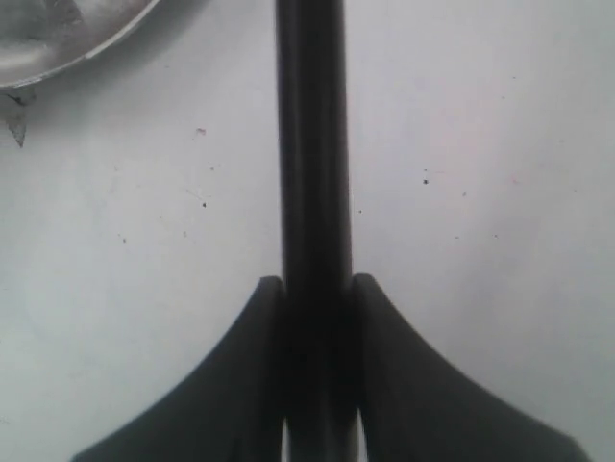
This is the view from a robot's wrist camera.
the knife at x=311, y=145 depth estimate	10.8 cm
viewer distance to the spot at pixel x=558, y=44	22.7 cm
the spot at pixel x=147, y=388 z distance from camera	24.6 cm
the spot at pixel x=537, y=195 distance to camera	22.9 cm
direct distance the spot at pixel x=172, y=84–the knife at x=311, y=145	15.9 cm
